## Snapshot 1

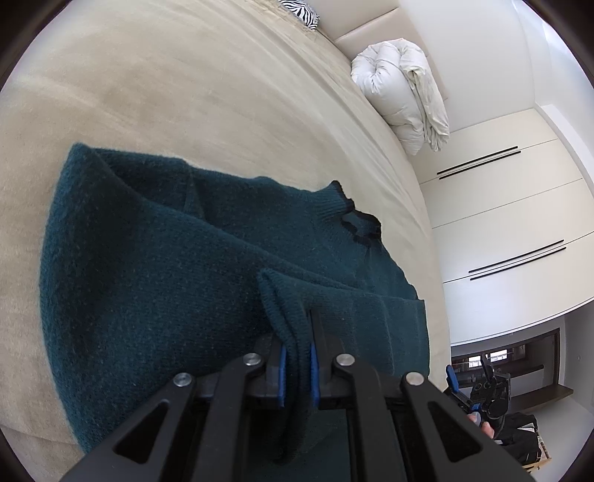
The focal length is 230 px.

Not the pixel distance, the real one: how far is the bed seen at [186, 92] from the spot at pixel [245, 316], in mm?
152 millimetres
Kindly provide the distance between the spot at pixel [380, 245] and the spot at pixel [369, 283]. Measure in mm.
73 millimetres
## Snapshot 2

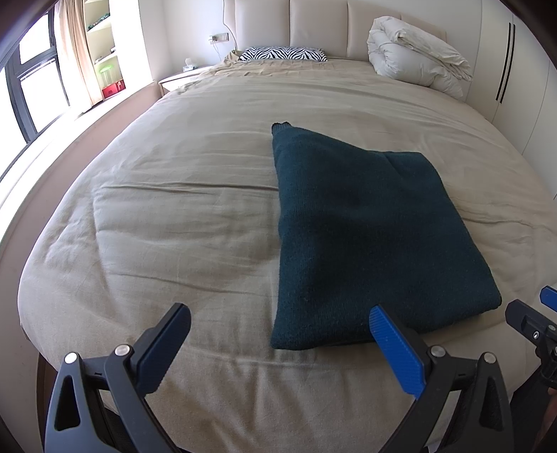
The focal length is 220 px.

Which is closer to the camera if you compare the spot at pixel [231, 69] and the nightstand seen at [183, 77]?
the spot at pixel [231, 69]
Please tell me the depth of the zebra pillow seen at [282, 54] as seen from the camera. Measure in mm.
1129 millimetres
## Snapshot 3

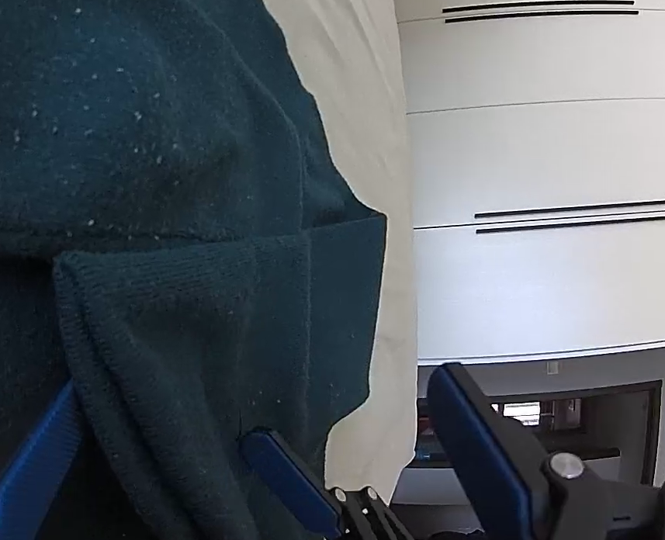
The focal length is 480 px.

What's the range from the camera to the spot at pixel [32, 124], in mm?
89 millimetres
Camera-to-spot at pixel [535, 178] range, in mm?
1659 millimetres
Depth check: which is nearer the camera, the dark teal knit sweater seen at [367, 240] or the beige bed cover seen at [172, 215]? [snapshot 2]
the dark teal knit sweater
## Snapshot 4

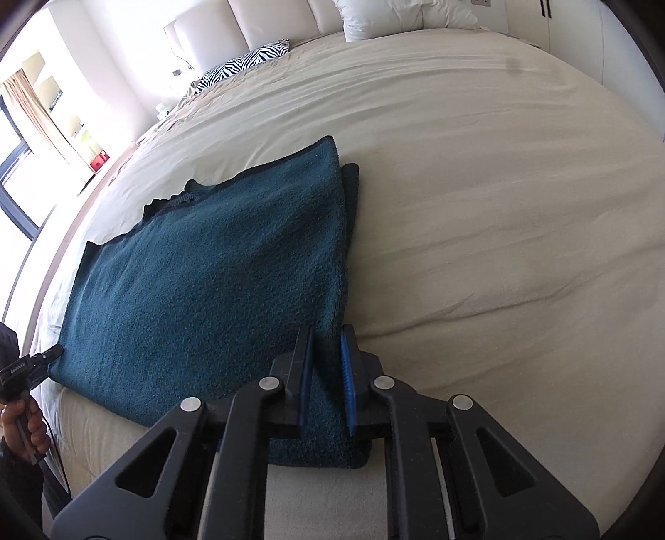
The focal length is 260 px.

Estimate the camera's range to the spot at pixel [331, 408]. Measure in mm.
113 millimetres
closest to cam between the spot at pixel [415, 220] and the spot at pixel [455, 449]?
the spot at pixel [455, 449]
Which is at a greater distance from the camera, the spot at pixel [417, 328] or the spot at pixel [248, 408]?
the spot at pixel [417, 328]
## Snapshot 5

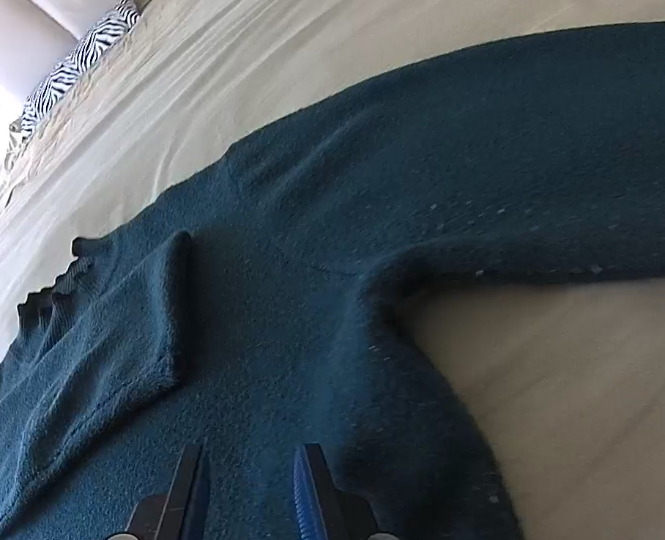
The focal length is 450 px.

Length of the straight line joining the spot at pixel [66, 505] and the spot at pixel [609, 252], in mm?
273 millimetres
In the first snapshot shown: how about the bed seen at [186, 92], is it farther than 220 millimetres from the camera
no
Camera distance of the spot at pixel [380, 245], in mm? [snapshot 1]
273 millimetres
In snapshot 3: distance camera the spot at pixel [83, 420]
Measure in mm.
94 millimetres
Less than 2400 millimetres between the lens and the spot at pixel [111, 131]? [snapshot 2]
yes
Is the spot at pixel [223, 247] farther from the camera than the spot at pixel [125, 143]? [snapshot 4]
no
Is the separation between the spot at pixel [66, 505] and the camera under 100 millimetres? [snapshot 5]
no
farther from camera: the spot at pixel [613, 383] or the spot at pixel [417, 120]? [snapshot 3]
the spot at pixel [613, 383]
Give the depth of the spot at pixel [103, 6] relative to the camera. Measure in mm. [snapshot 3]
112 millimetres
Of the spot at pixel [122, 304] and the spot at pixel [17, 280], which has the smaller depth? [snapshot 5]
the spot at pixel [122, 304]
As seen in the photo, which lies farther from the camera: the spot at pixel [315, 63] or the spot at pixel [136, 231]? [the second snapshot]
the spot at pixel [315, 63]
